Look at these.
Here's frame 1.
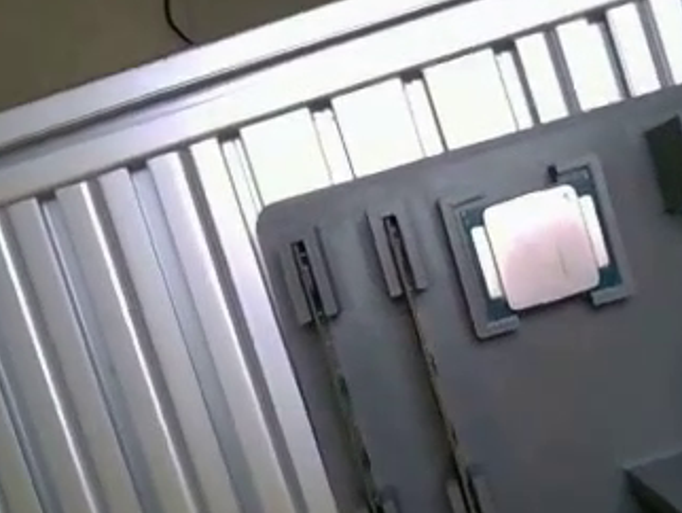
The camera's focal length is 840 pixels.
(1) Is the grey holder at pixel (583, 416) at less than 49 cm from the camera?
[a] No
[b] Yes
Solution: [b] Yes
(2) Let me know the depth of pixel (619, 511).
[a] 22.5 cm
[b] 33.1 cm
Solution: [b] 33.1 cm
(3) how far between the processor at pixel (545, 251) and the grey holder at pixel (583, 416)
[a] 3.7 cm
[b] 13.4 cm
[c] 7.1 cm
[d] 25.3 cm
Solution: [c] 7.1 cm
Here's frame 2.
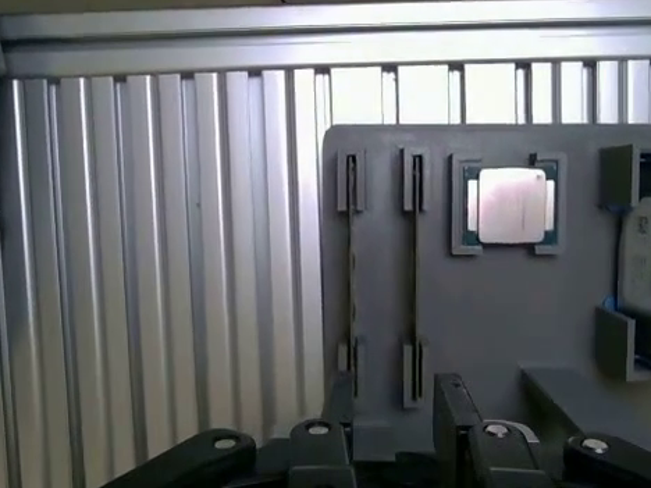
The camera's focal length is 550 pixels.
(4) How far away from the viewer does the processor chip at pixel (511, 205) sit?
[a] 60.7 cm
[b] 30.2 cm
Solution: [b] 30.2 cm
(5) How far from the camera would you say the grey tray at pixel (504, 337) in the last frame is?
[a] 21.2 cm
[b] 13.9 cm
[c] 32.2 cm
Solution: [c] 32.2 cm
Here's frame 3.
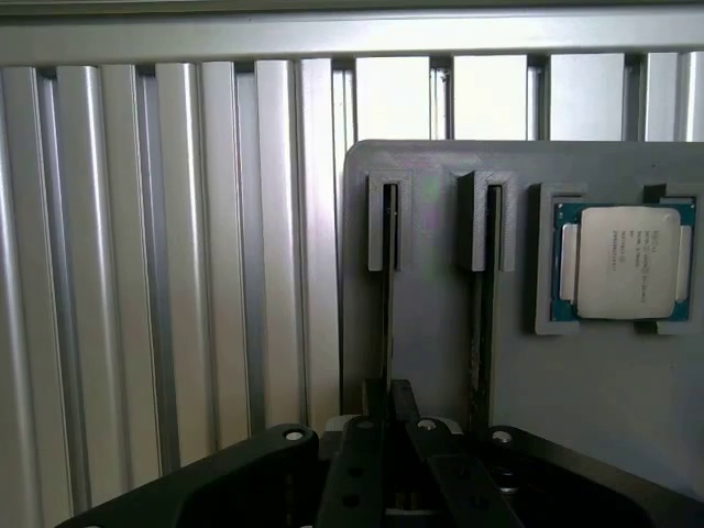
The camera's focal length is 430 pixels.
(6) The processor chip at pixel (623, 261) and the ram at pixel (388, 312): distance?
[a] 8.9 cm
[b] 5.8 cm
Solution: [a] 8.9 cm
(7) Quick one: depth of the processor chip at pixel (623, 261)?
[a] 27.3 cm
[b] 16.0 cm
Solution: [b] 16.0 cm
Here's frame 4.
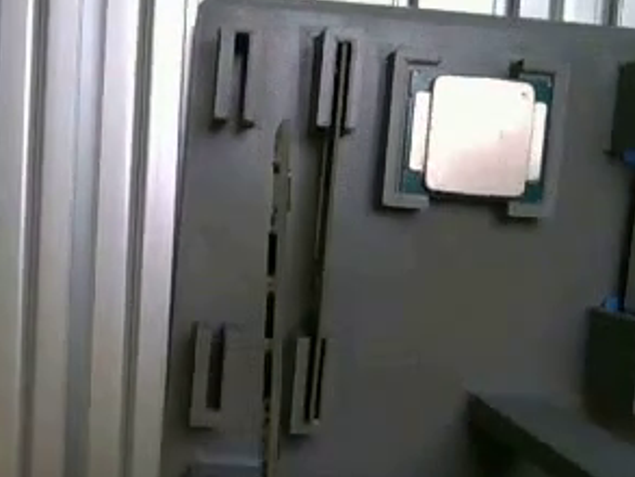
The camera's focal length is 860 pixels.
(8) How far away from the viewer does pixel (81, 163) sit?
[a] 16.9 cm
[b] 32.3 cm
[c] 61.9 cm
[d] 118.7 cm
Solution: [b] 32.3 cm
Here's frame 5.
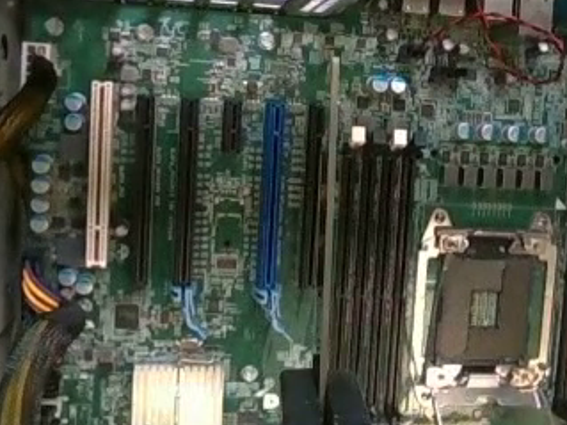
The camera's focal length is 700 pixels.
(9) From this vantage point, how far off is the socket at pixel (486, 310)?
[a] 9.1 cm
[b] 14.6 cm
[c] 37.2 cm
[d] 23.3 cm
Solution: [c] 37.2 cm
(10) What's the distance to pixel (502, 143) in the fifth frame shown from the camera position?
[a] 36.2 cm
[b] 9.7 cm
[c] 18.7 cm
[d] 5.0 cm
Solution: [a] 36.2 cm
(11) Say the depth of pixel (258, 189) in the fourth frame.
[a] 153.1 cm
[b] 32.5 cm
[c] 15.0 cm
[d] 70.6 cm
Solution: [b] 32.5 cm
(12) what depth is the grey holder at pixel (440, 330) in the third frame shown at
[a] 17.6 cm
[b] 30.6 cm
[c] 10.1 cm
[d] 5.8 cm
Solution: [a] 17.6 cm
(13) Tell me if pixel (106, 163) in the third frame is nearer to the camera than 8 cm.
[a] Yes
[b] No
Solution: [b] No
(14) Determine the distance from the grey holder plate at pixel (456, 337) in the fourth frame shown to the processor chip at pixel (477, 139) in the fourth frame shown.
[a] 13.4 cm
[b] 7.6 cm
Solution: [b] 7.6 cm
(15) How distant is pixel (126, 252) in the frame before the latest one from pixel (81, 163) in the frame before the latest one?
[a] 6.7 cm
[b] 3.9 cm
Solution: [b] 3.9 cm
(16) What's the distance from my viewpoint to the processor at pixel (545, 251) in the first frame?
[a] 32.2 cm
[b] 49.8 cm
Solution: [a] 32.2 cm
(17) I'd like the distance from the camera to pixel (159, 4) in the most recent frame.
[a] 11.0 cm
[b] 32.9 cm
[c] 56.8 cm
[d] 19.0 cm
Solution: [b] 32.9 cm
